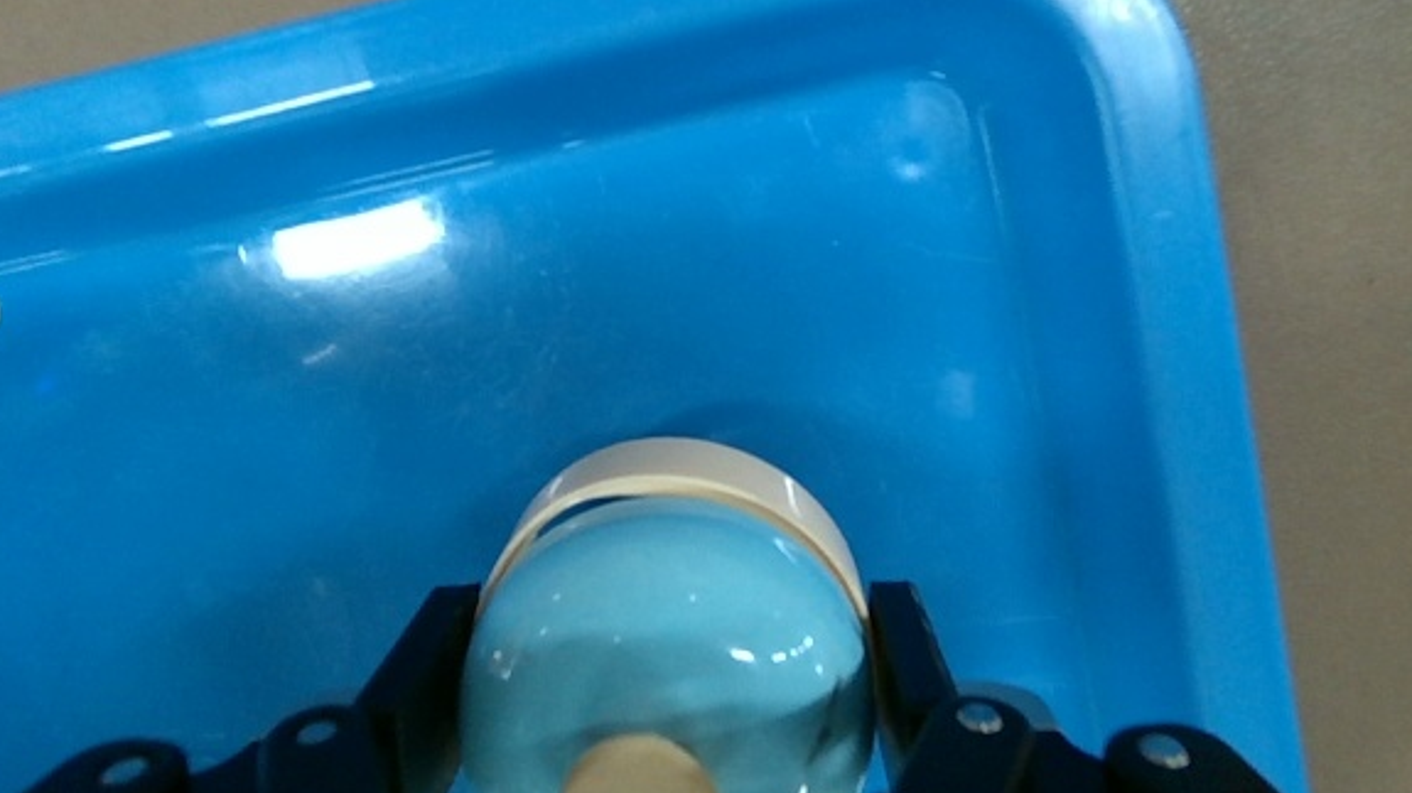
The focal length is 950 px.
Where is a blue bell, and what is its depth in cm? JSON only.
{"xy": [669, 627], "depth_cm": 12.1}
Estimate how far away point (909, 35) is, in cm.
14.5
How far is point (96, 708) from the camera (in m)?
0.188
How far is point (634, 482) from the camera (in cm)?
14.1
